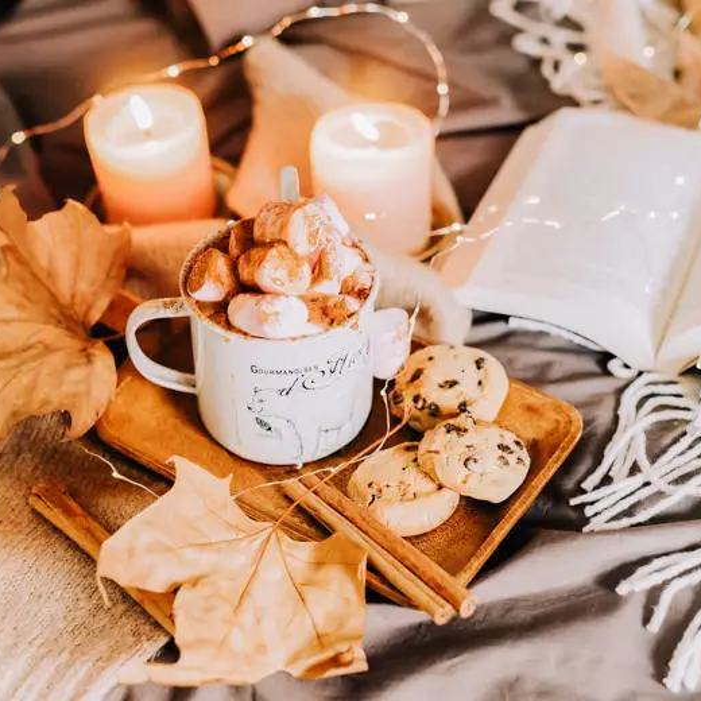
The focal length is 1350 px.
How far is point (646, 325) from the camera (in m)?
0.67
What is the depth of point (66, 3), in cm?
82.7
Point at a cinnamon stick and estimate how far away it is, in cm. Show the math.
Location: (375, 556)
Opposite edges: (285, 483), (450, 619)
Size in the image = sqrt((450 - 285)^2 + (619 - 483)^2) = 214 px
Actual size: about 8.5 cm
Distance from the camera = focal length * actual size / size in the image = 1350 * 8.5 / 214 = 53.6 cm
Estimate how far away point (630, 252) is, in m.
0.70
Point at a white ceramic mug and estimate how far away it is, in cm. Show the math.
Location: (268, 380)
Opposite edges: (126, 334), (368, 413)
Size in the image = sqrt((368 - 126)^2 + (413 - 334)^2) = 255 px
Actual size: about 10.8 cm
Distance from the camera = focal length * actual size / size in the image = 1350 * 10.8 / 255 = 57.2 cm
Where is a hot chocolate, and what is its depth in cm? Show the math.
Location: (282, 272)
Opposite edges: (186, 290), (366, 256)
Size in the image = sqrt((366 - 186)^2 + (290 - 256)^2) = 183 px
Actual size: about 7.4 cm
Distance from the camera = focal length * actual size / size in the image = 1350 * 7.4 / 183 = 54.6 cm
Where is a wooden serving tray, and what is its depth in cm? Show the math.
Location: (185, 437)
Opposite edges: (104, 417), (537, 494)
Size in the image = sqrt((537 - 104)^2 + (494 - 417)^2) = 440 px
Actual size: about 19.8 cm
Distance from the camera = focal length * actual size / size in the image = 1350 * 19.8 / 440 = 60.8 cm
